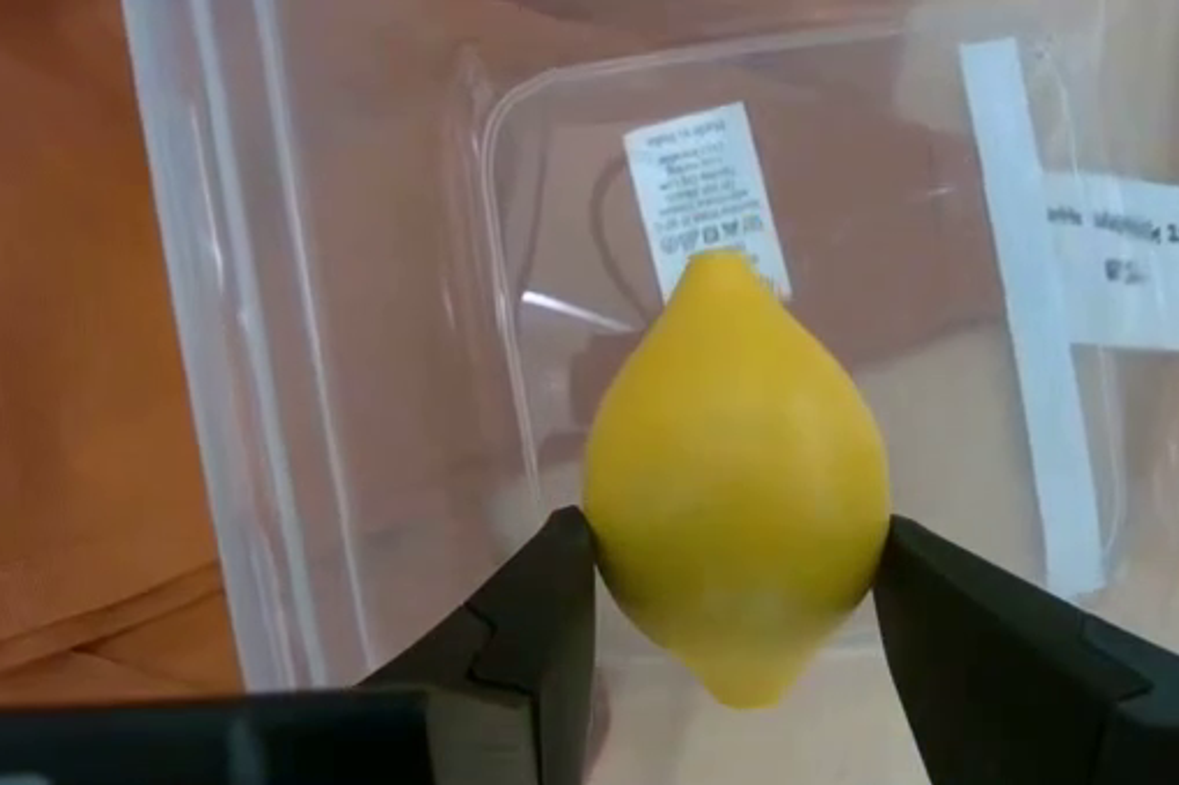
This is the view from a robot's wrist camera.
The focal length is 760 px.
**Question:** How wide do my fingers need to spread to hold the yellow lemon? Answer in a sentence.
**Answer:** I'd say 0.044 m.

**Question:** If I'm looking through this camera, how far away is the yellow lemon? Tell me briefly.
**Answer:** Looks like 0.092 m.

